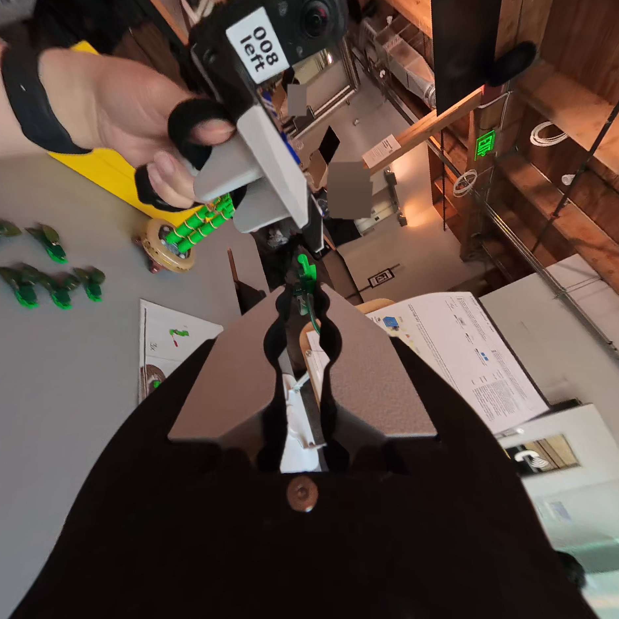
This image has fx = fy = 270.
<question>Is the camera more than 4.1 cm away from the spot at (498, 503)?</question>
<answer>yes</answer>
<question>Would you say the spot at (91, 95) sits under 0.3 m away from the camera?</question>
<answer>yes</answer>
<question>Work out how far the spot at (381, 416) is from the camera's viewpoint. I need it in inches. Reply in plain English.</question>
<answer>The spot at (381, 416) is at a depth of 2.7 in.</answer>
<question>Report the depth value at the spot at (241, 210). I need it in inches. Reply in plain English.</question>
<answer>The spot at (241, 210) is at a depth of 7.6 in.</answer>
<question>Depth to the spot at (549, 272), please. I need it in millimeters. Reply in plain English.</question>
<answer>The distance from the camera to the spot at (549, 272) is 3720 mm.</answer>
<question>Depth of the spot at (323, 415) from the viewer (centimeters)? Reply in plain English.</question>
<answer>In camera coordinates, the spot at (323, 415) has a depth of 7.8 cm.</answer>
